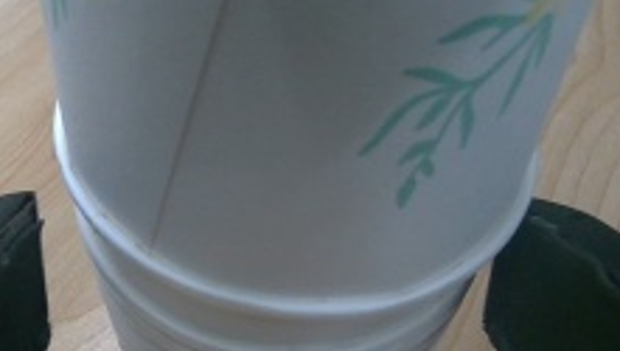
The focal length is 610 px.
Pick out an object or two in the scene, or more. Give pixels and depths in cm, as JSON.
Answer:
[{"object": "top cup", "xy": [295, 82], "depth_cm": 5.6}]

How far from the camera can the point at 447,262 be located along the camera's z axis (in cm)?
7.8

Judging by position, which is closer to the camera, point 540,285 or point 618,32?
point 540,285

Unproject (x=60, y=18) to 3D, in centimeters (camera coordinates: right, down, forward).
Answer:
(-2.6, -1.7, 6.3)

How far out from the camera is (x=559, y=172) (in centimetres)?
24.8

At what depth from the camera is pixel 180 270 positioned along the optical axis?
0.074 m

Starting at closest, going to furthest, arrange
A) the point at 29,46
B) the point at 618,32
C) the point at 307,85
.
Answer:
1. the point at 307,85
2. the point at 29,46
3. the point at 618,32

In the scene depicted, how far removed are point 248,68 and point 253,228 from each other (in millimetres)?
19

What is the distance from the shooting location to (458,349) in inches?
7.64

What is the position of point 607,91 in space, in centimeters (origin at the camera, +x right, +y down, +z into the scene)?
(12.5, -3.5, 28.2)

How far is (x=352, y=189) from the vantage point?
64mm

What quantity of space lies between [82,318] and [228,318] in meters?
0.130

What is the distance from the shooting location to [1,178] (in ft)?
0.725

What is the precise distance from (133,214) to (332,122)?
0.029 meters

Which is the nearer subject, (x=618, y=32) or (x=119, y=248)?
(x=119, y=248)

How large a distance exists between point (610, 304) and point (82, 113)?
6.7 cm

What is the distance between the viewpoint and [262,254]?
0.228 ft

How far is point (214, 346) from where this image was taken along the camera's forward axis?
79 mm
